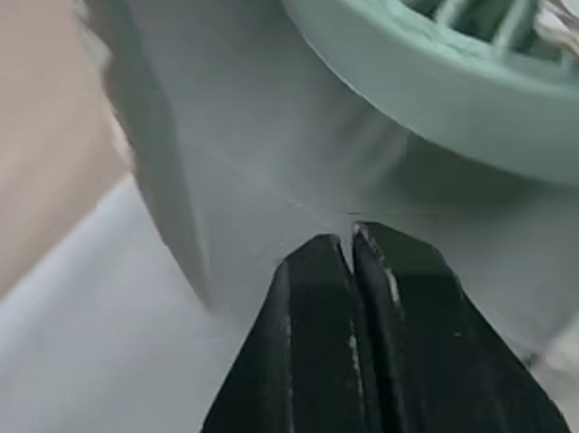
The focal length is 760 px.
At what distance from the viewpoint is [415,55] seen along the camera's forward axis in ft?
0.34

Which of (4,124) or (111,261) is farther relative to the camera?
(4,124)

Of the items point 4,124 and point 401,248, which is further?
point 4,124

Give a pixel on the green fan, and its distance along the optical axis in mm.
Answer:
(516, 89), 99 mm

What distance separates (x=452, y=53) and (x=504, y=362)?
4.7 cm

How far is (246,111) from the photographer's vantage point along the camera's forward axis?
0.17 m

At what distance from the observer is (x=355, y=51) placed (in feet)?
0.37

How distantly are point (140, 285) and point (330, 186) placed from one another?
5.0cm

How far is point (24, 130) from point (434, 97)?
135mm

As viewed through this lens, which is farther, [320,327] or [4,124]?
[4,124]

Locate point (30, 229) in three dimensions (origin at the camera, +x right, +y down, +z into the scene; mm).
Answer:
(-65, 3, 190)

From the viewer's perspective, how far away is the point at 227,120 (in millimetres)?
175

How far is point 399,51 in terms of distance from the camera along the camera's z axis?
107 millimetres

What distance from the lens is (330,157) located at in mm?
181

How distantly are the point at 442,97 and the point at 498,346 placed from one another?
4.9 centimetres

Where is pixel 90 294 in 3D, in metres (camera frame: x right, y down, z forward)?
(-0.047, 0.018, 0.178)

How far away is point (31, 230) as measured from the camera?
7.46 inches

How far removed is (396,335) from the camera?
7.0 centimetres
